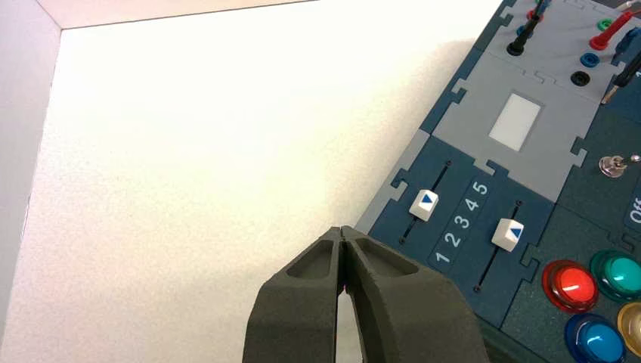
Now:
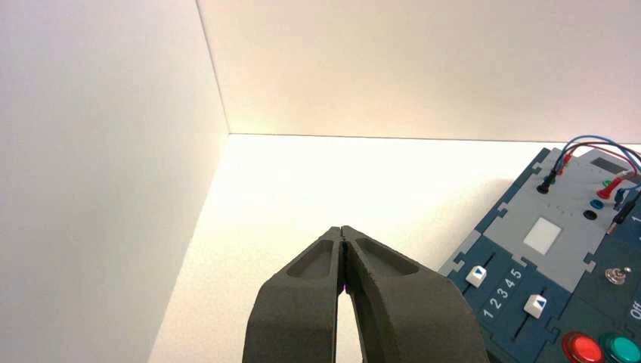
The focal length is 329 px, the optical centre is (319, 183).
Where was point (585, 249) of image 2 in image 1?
[573, 132]
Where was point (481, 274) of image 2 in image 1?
[430, 202]
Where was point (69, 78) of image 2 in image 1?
out of view
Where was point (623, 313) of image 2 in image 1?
[621, 218]
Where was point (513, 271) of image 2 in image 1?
[476, 186]
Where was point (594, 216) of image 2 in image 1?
[586, 80]
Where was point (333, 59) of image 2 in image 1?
out of view
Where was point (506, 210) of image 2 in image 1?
[464, 91]
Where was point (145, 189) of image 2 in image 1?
out of view
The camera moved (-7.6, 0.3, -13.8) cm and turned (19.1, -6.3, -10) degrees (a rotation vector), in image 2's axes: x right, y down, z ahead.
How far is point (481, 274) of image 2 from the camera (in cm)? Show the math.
In image 1: (430, 202)
Lens distortion: small
With the camera's turn undone = (430, 202) rotated by (-19.1, 6.3, 10) degrees = (469, 348)
Parallax in y = 348 − 274 = 74 px
Pixels from centre = 348 − 183 = 165 px
Depth = (focal length × move down − pixels from centre × move ahead) ÷ parallax = (329 × 0.3 − 165 × (-13.8)) ÷ 74 = (98.7 − (-2277)) ÷ 74 = 2375.7 ÷ 74 = 32.1 cm
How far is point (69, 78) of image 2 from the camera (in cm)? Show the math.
In image 1: out of view, so can't triangulate
Depth by eye ≈ 25.5 cm
